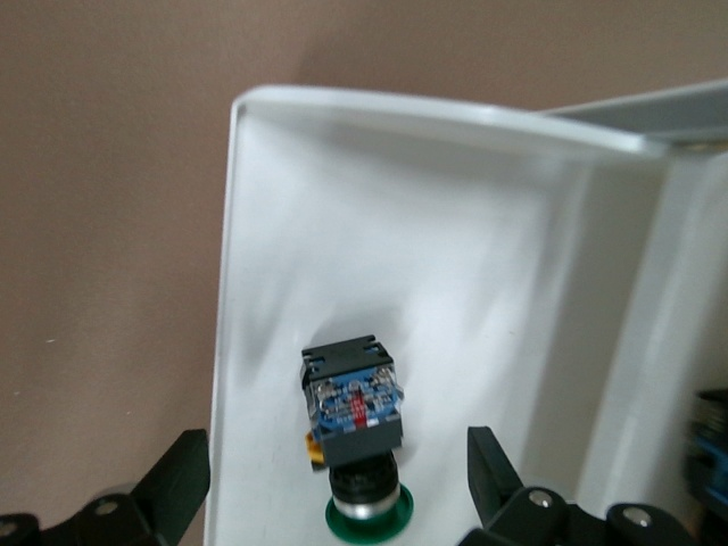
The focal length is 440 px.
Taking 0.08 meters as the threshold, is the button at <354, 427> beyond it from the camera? Yes.
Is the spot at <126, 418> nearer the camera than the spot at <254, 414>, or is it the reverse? The spot at <254, 414>.
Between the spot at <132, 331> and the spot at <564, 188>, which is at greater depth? The spot at <132, 331>.
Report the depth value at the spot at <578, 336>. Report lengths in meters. 0.214 meters.
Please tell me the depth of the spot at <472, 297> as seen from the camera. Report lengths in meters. 0.213 meters.
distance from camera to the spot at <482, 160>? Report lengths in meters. 0.194 meters.
